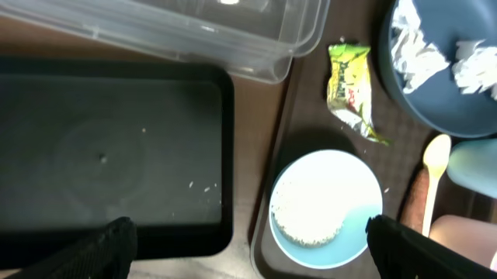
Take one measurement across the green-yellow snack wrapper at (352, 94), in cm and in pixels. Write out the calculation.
True span ~ 10.4 cm
Edges: (341, 44), (361, 135)
Span in the image = sqrt((361 - 341)**2 + (135 - 44)**2) = 93 px
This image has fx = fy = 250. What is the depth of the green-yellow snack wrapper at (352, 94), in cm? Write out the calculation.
Distance = focal length * true span / span in the image = 250 * 10.4 / 93 = 28.0 cm
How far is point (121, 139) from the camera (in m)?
0.262
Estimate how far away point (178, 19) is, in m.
0.178
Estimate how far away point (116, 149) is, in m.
0.262
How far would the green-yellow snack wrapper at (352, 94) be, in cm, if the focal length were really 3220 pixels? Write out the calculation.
Distance = focal length * true span / span in the image = 3220 * 10.4 / 93 = 360.1 cm
